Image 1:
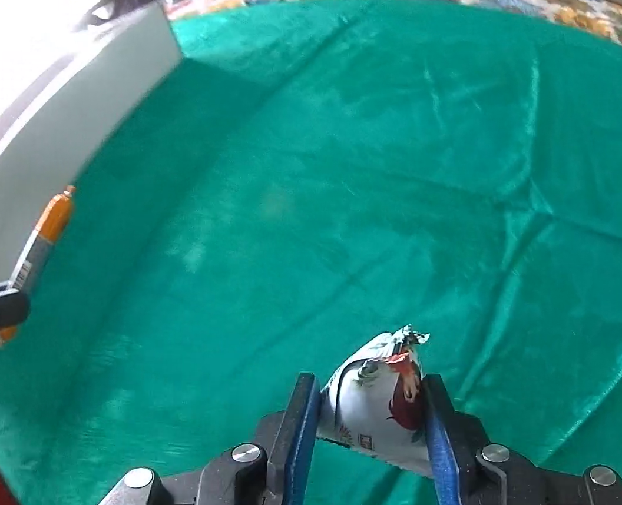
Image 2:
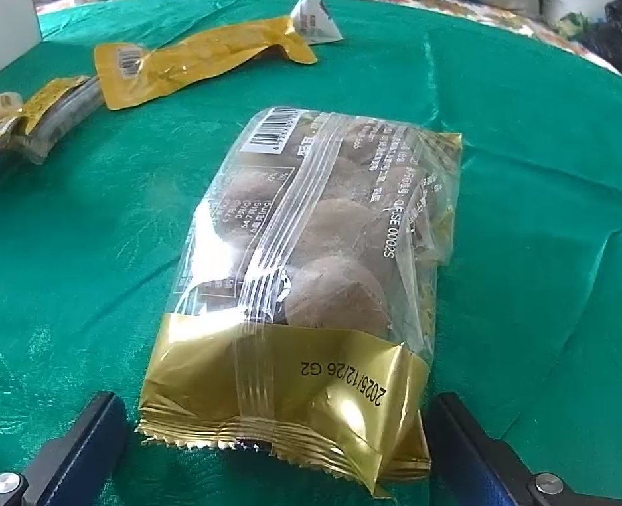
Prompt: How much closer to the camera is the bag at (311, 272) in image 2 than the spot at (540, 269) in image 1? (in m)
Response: 0.074

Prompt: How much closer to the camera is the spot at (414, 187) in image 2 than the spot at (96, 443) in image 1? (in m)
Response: 0.052

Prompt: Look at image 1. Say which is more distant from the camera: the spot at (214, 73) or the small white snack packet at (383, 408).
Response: spot at (214, 73)

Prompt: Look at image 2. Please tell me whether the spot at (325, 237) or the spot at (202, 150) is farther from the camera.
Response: spot at (202, 150)

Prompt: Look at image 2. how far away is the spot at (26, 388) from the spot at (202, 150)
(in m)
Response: 0.141

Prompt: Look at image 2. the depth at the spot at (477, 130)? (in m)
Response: 0.235

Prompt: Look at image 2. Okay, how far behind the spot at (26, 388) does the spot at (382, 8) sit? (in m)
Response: 0.336

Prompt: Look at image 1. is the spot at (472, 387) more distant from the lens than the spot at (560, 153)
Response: nope

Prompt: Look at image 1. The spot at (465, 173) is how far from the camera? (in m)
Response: 0.211

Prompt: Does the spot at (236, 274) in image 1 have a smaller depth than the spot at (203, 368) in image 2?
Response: nope

